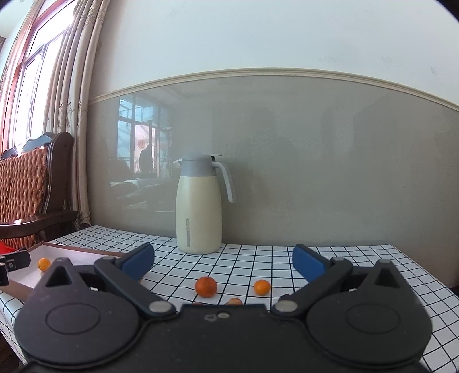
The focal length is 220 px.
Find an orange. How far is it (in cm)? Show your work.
Pixel: (206, 285)
Endpoints: (194, 286), (217, 286)
Span in pixels = 217 − 194 = 23 px
Physical span ≈ 4.1 cm
Depth = focal length × physical span ÷ span in pixels = 220 × 4.1 ÷ 23 = 39.2 cm
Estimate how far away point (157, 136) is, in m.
0.70
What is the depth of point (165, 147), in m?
0.70
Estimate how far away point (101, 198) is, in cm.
79.1
